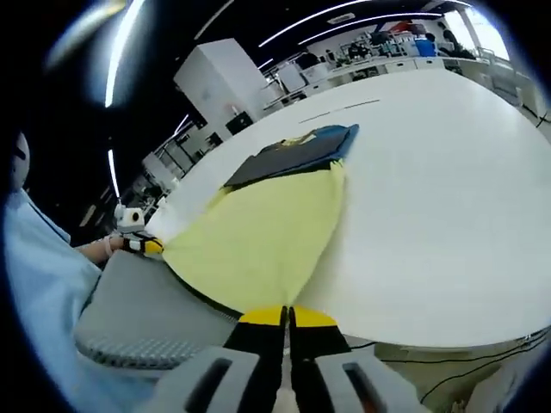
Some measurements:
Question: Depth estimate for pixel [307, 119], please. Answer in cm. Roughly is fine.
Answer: roughly 56 centimeters

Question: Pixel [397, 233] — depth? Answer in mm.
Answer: roughly 143 millimeters

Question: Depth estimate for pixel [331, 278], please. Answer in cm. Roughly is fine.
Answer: roughly 15 centimeters

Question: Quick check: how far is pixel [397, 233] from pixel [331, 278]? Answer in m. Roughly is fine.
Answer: roughly 0.07 meters

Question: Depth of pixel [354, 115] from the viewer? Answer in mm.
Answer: roughly 386 millimeters

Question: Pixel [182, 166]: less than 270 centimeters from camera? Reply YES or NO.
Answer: NO

